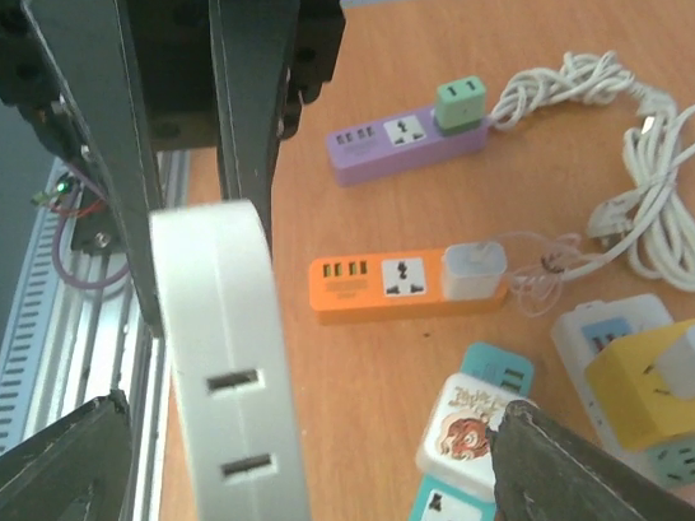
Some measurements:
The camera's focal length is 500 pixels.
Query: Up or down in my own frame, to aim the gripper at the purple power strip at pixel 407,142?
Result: down
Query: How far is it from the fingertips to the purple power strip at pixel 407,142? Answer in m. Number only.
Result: 0.427
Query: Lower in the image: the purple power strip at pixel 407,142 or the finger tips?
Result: the finger tips
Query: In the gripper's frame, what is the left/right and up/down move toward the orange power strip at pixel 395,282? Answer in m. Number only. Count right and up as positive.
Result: (+0.068, -0.131)
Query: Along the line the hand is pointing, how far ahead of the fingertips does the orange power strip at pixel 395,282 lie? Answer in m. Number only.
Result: 0.288
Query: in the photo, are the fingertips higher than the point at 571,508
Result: yes
